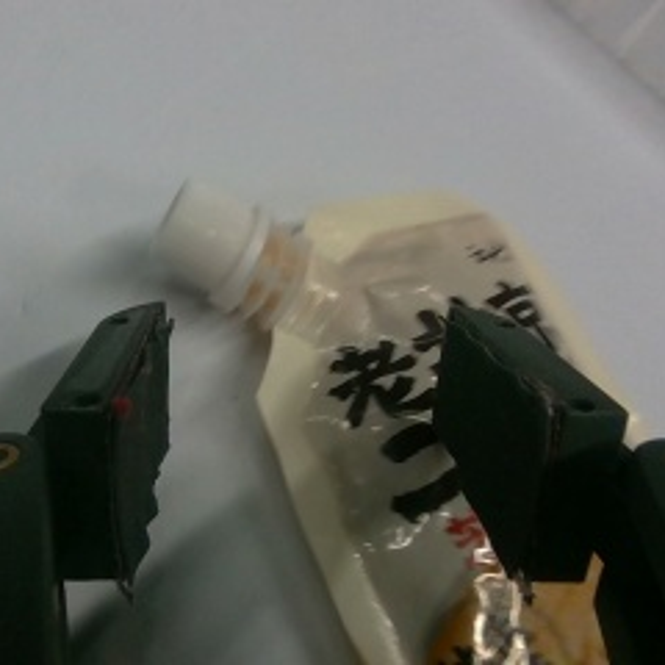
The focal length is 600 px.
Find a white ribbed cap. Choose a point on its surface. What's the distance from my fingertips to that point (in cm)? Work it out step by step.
Where the fingertips would meet: pixel (300, 372), depth ≈ 11.4 cm
White ribbed cap: pixel (214, 228), depth ≈ 11.1 cm
Forward = object depth − fingertip depth = 11.1 − 11.4 = -0.3 cm
Right of the fingertips ≈ -1.6 cm
Down from the fingertips ≈ -2.7 cm
Distance = √(forward² + right² + down²) = √((-0.3)² + (-1.6)² + (-2.7)²) = 3.2 cm
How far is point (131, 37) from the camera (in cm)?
16.3
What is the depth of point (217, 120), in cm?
15.7
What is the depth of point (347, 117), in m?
0.176
